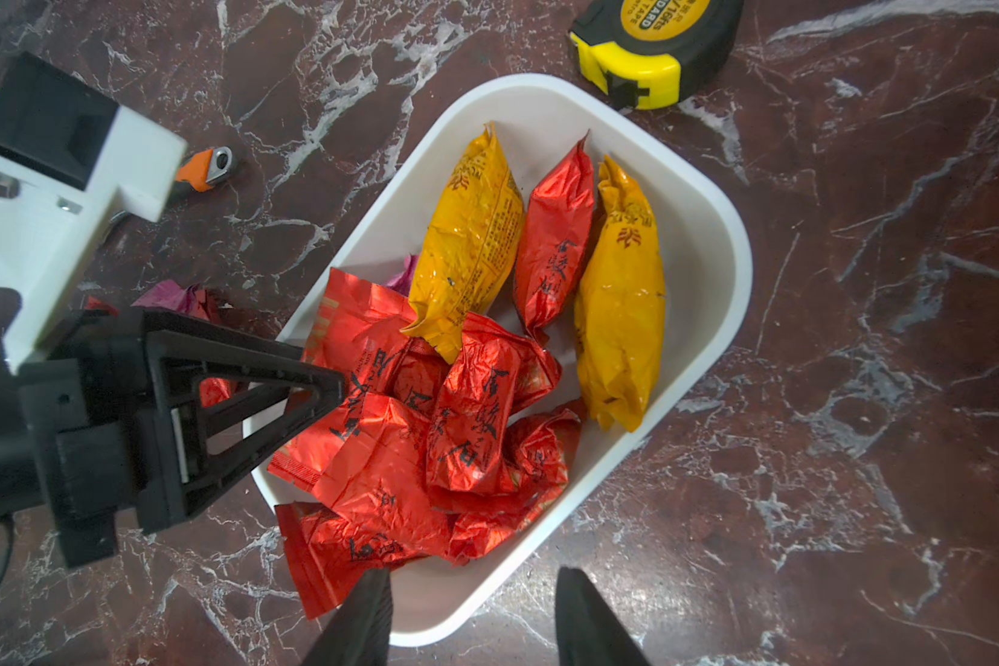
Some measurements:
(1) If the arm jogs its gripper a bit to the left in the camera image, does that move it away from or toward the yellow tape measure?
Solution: away from
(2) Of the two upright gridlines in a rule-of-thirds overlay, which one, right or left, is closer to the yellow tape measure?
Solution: right
